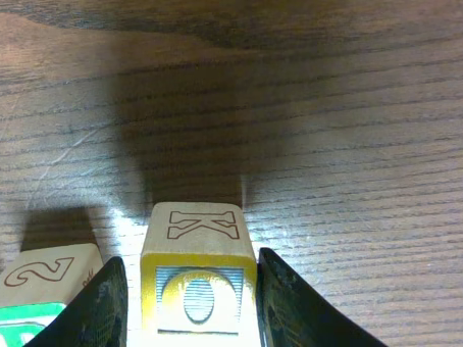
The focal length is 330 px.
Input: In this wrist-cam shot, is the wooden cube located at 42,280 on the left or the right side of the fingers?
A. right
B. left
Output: B
